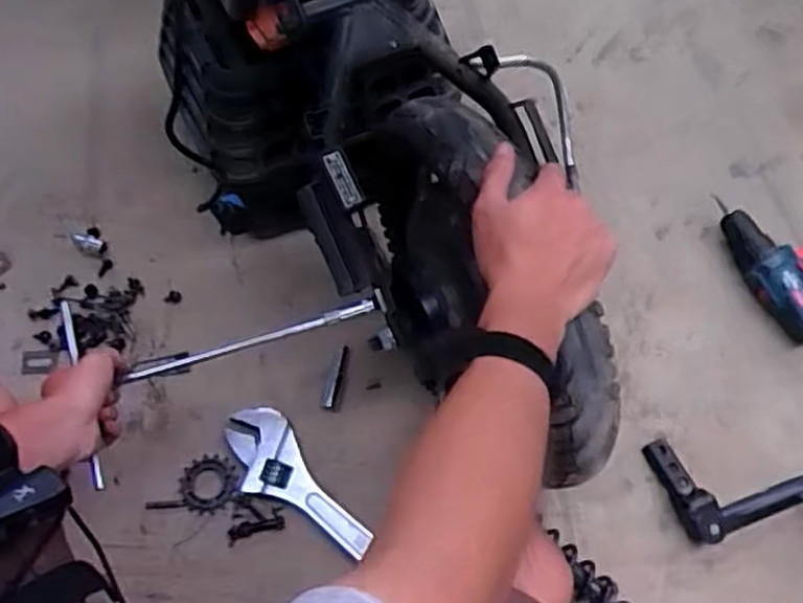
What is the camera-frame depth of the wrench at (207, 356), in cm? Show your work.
Edges: (60, 313), (383, 305)
Physical size across the view ≈ 29.6 cm
Size in the image = √((383 - 60)² + (313 - 305)²) = 323 px
Focal length ≈ 760 px
Distance from the camera = focal length · physical size / size in the image = 760 · 29.6 / 323 = 69.6 cm
